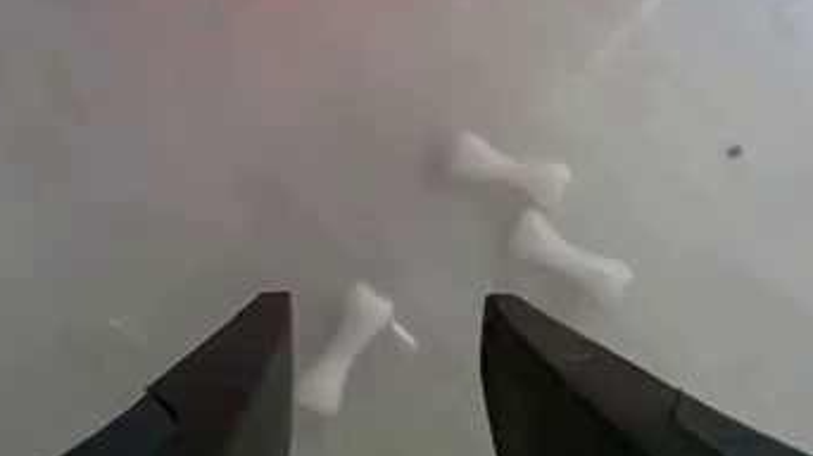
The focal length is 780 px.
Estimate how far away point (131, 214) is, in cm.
14.7
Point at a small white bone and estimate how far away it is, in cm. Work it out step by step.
Location: (476, 162)
Edge pixels: (451, 151), (564, 188)
Span in pixels = sqrt((564 - 451)**2 + (188 - 151)**2) = 119 px
Real span ~ 2.4 cm
Distance = focal length * real span / span in pixels = 780 * 2.4 / 119 = 15.7 cm
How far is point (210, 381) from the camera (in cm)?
7.8
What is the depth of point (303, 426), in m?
0.14
